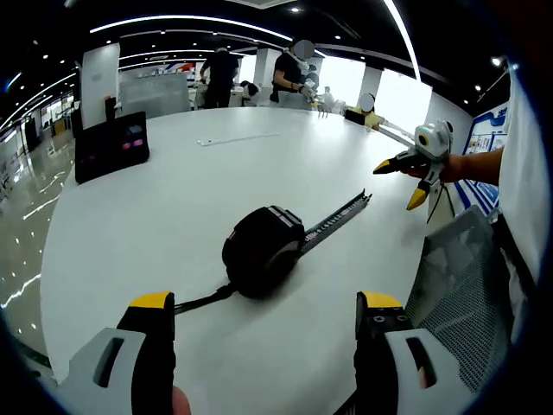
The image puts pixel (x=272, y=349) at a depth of 14.4cm.
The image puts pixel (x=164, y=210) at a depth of 27.5cm.
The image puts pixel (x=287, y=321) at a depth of 17.1cm.
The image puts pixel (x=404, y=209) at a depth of 39.3cm.
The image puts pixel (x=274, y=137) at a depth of 63.9cm.
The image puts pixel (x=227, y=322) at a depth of 15.9cm.
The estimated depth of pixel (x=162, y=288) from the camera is 17.2cm.
